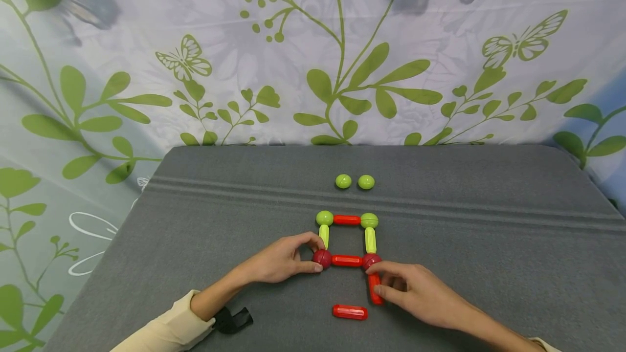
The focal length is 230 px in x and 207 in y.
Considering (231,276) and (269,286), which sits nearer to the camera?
(231,276)

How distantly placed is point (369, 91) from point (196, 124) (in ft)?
1.461

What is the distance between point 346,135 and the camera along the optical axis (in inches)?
23.30

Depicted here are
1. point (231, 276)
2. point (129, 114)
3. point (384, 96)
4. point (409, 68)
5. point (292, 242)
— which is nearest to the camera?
point (231, 276)

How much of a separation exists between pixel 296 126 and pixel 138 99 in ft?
1.254

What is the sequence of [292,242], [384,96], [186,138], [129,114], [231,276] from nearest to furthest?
[231,276], [292,242], [384,96], [129,114], [186,138]

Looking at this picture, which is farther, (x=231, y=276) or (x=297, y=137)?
(x=297, y=137)

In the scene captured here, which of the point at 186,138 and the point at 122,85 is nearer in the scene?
the point at 122,85

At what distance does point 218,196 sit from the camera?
52.7 centimetres

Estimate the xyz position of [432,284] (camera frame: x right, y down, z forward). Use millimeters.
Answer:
(164, 159, 304)

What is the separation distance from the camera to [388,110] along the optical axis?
1.680ft

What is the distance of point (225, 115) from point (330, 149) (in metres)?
0.277

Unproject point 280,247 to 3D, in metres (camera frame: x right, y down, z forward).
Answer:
(-0.045, 0.124, 0.363)

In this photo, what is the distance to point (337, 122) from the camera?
1.844 feet

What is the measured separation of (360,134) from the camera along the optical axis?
58.5 centimetres

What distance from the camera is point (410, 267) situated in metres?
0.329

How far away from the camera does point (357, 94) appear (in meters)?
0.490

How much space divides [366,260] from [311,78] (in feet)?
1.310

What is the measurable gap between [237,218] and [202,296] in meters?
0.196

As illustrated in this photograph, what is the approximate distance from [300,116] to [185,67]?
258mm

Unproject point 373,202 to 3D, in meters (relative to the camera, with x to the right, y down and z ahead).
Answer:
(0.139, 0.062, 0.492)

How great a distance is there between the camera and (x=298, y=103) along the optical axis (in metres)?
0.521

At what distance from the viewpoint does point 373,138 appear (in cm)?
59.4
